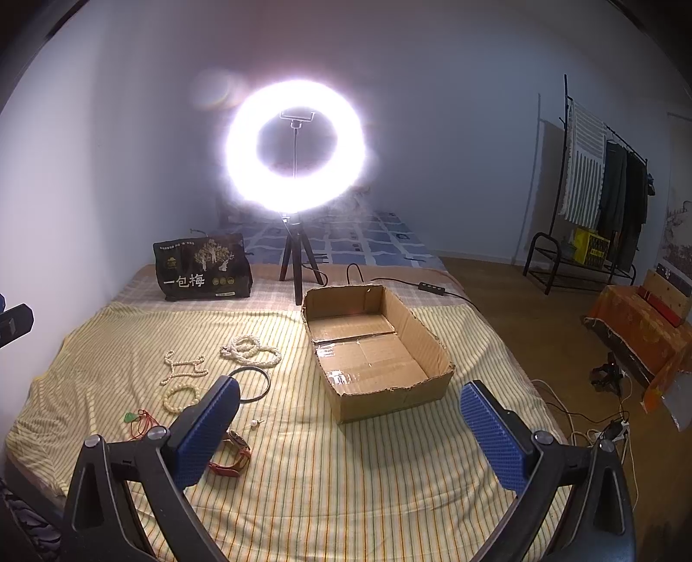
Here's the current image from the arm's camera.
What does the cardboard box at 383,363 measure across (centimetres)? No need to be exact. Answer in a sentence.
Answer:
The breadth of the cardboard box at 383,363 is about 18 centimetres.
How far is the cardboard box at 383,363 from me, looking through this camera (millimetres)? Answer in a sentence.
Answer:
Relative to the camera, the cardboard box at 383,363 sits at a depth of 416 millimetres.
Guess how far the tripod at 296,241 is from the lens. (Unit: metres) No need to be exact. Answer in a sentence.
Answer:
The distance between the lens and the tripod at 296,241 is 0.57 metres.
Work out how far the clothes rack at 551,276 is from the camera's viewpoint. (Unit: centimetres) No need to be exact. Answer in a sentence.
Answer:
The camera is separated from the clothes rack at 551,276 by 144 centimetres.
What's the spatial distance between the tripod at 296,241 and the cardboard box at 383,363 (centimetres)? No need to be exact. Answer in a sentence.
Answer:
The estimated distance from the cardboard box at 383,363 to the tripod at 296,241 is 33 centimetres.
